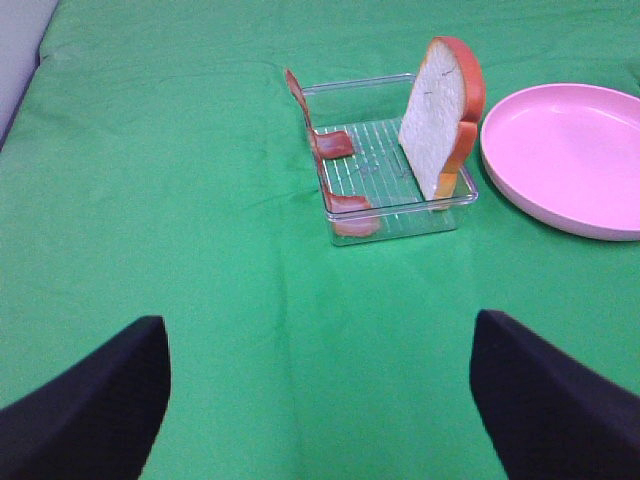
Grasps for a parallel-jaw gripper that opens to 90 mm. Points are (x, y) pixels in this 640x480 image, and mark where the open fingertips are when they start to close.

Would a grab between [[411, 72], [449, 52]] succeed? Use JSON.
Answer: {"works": true}

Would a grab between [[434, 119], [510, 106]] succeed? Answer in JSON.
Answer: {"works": true}

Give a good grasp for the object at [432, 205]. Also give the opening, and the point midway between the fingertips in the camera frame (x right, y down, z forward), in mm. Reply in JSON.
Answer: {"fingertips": [[296, 202], [347, 196]], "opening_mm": 49, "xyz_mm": [4, -17, 460]}

